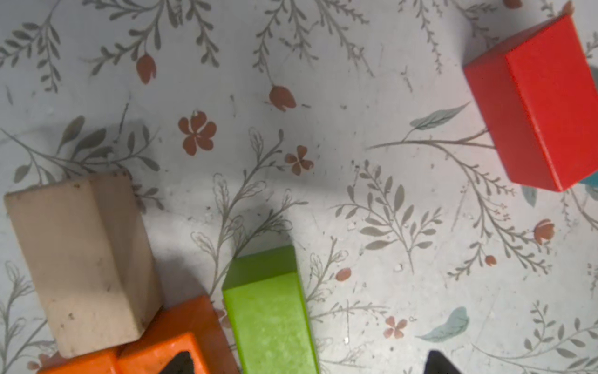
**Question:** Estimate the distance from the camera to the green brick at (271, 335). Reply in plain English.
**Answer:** The distance between the lens and the green brick at (271, 335) is 12.1 centimetres.

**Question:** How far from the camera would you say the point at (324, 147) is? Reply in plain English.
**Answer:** The camera is separated from the point at (324, 147) by 14.1 centimetres.

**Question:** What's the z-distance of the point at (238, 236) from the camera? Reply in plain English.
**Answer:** The image puts the point at (238, 236) at a depth of 14.4 centimetres.

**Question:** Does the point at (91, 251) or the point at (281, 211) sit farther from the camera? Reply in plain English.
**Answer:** Comparing how far the point at (91, 251) and the point at (281, 211) are from the camera, the farther is the point at (281, 211).

